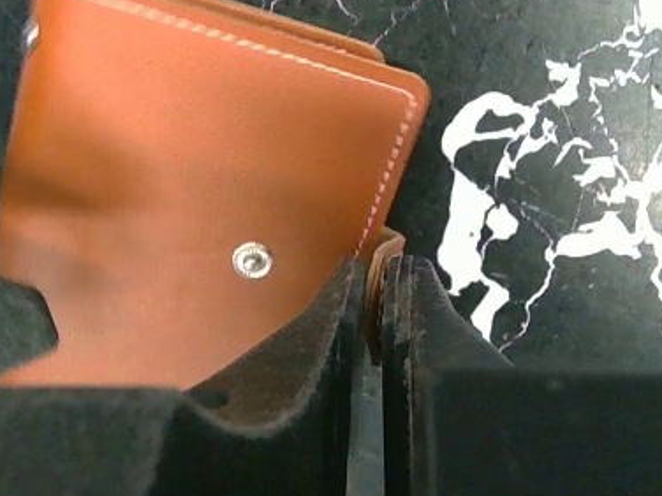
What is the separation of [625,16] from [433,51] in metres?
0.041

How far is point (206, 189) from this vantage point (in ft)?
0.500

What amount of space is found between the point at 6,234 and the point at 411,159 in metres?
0.092

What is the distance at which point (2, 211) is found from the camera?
0.526ft

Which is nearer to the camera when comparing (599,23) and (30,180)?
(599,23)

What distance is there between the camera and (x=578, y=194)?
153 millimetres

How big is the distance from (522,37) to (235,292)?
86 mm

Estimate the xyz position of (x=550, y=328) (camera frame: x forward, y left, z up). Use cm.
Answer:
(17.0, -5.5, -2.0)

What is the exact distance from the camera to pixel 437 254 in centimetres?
16.9

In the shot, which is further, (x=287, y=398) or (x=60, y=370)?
(x=60, y=370)

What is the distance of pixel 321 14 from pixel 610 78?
0.065 meters

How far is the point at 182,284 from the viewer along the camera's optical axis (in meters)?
0.163

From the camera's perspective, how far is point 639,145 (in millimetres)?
145

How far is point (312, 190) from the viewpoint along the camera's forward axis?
0.152 metres

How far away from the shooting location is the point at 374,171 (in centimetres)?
14.9

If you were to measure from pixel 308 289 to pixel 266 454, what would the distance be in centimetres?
11.5

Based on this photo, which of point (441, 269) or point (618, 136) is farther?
point (441, 269)

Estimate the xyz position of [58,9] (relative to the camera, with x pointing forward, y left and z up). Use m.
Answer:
(0.138, 0.053, 0.046)

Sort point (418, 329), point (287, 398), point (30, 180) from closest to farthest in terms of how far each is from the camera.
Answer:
point (287, 398), point (418, 329), point (30, 180)

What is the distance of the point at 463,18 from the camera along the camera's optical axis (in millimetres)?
143

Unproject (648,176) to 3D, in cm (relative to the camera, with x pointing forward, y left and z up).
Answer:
(14.7, -7.1, 1.6)

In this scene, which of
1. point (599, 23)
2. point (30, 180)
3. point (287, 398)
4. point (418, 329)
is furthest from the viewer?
point (30, 180)
